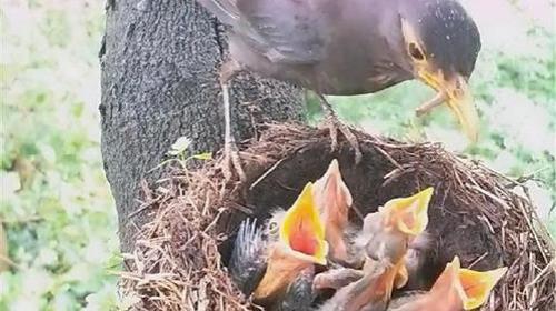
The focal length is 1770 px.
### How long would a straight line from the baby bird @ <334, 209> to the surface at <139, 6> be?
0.12 m

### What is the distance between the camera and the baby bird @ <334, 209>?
0.63 m

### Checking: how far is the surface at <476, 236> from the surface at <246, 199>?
0.08 m

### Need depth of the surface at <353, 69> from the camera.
0.60 m

